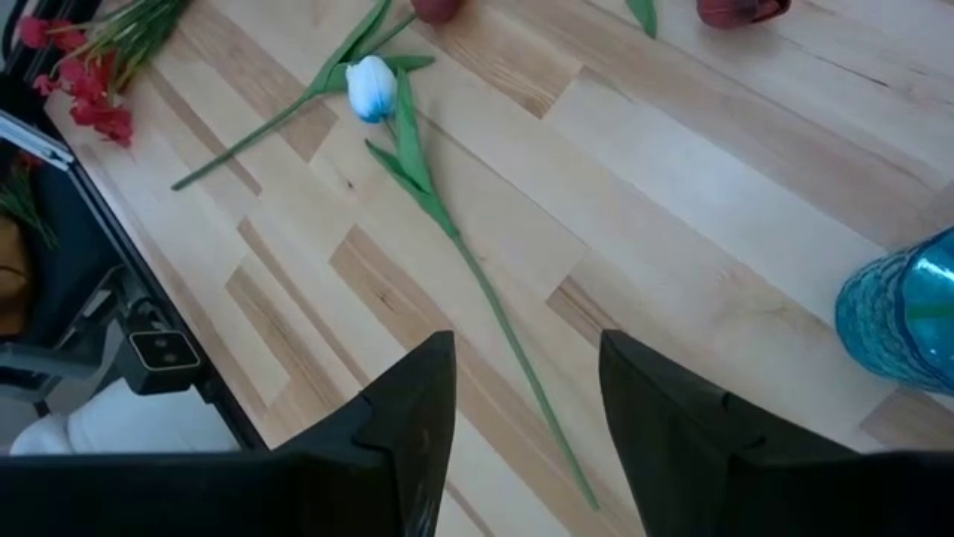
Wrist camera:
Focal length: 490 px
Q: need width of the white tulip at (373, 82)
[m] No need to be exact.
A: 0.04 metres
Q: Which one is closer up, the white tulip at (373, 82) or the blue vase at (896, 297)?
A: the blue vase
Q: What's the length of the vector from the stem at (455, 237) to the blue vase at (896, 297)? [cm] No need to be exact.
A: 23 centimetres
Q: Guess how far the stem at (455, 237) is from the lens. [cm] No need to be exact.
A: 33 centimetres
